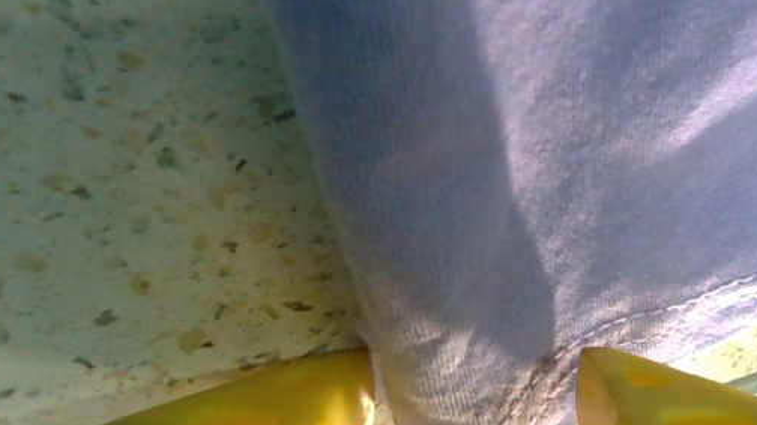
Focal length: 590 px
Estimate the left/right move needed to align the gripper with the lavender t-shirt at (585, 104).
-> 1.3 cm to the right
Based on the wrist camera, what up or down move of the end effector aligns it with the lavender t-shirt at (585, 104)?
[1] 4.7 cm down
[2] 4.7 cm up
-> [2]
